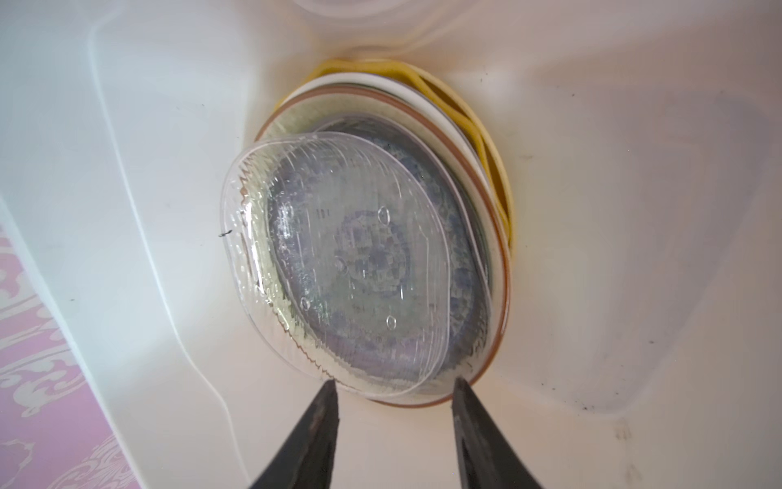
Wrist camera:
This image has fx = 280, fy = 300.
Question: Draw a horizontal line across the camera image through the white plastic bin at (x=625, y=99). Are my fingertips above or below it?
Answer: below

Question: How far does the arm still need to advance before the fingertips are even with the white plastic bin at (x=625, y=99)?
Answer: 3.2 inches

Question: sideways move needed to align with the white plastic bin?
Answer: 4.4 inches right

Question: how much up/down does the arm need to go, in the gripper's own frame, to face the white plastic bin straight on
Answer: 3.3 inches up

